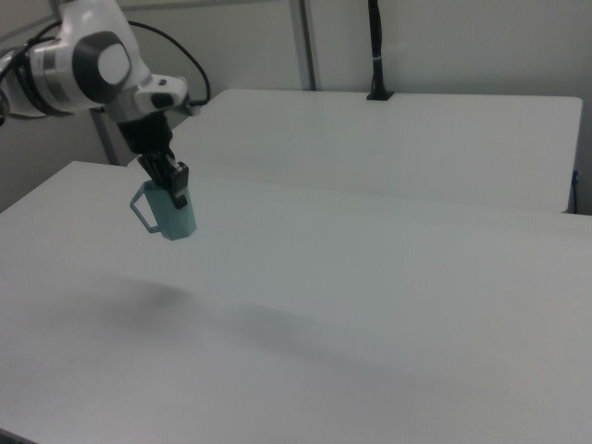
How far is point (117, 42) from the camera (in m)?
0.776
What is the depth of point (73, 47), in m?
0.727
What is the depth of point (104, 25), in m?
0.780
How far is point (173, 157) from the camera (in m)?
0.916
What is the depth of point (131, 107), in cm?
84.9
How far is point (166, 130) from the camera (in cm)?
90.5
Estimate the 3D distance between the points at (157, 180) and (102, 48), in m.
0.284
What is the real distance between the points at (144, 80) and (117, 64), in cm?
8.4
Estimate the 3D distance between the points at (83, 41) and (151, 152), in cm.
22.7
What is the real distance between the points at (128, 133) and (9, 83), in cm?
18.3
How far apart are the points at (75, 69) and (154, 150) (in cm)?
20.9
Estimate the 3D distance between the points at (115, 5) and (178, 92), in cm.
14.8
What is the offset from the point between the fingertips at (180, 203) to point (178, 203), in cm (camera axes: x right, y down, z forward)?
0.0, -0.1, -1.6
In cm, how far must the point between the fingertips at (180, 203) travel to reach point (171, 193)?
3.4
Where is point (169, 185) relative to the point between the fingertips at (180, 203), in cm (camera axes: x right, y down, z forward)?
-1.0, -3.0, -4.5
